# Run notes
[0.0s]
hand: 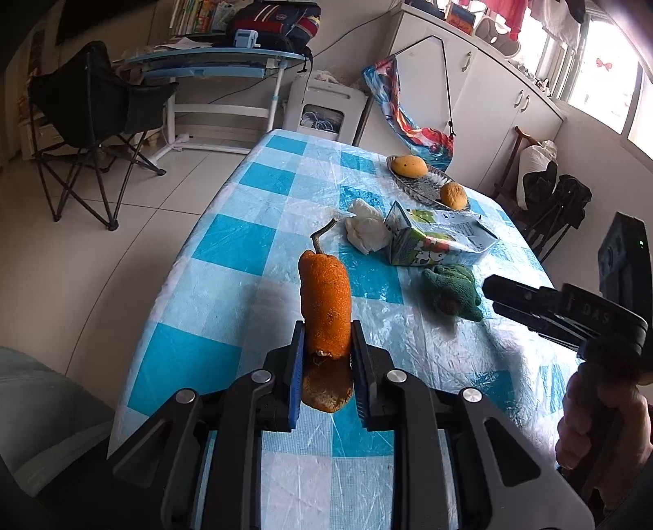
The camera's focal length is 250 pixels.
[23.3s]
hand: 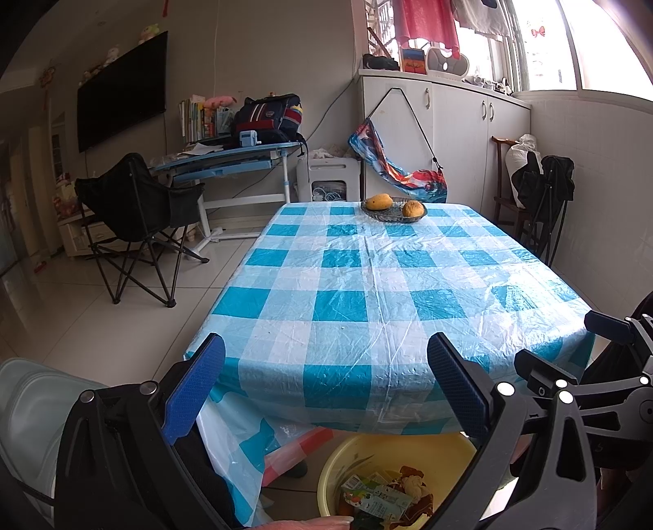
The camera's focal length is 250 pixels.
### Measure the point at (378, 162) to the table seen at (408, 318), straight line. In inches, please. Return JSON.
{"answer_in": 47.8}

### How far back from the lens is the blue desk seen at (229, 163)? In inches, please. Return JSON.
{"answer_in": 45.1}

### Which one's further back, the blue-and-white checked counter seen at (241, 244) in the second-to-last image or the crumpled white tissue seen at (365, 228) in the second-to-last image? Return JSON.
{"answer": "crumpled white tissue"}

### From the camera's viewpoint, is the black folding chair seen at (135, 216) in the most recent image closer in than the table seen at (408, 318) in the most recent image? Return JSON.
{"answer": false}

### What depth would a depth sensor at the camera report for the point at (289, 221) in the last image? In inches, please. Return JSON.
{"answer_in": 20.2}

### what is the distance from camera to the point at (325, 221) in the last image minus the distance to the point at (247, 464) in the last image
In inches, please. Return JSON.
{"answer_in": 12.4}

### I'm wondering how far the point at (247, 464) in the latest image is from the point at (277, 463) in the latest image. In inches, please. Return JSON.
{"answer_in": 3.2}

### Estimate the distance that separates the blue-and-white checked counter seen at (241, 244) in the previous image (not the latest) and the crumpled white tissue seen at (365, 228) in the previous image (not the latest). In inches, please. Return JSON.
{"answer_in": 4.2}

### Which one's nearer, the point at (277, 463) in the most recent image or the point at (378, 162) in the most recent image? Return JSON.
{"answer": "point at (277, 463) in the most recent image"}

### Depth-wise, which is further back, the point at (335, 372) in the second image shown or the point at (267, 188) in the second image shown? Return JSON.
{"answer": "point at (267, 188) in the second image shown"}

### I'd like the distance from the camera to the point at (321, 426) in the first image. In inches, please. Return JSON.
{"answer_in": 4.5}

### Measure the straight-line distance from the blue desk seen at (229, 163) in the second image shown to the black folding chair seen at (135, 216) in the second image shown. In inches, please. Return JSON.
{"answer_in": 22.1}

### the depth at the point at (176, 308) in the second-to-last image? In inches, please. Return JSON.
{"answer_in": 5.4}

